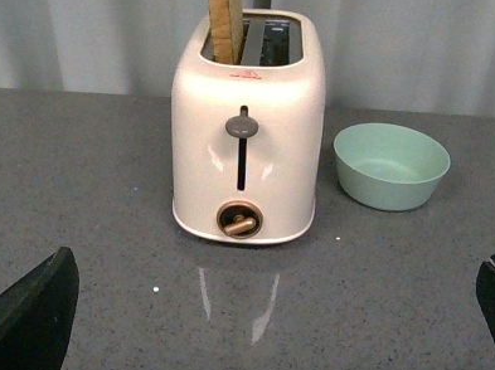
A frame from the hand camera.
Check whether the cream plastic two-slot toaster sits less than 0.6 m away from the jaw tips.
Yes.

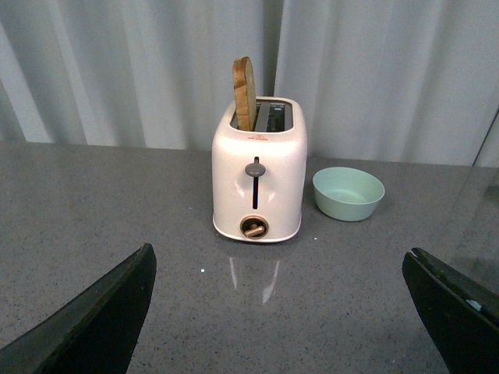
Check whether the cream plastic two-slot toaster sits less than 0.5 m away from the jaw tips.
Yes.

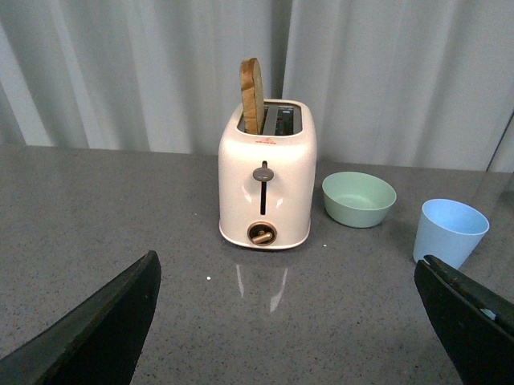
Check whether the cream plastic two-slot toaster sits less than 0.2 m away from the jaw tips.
No.

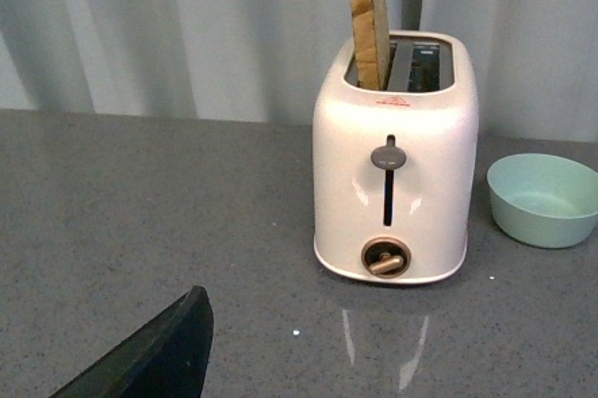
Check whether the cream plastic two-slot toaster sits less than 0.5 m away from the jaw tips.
Yes.

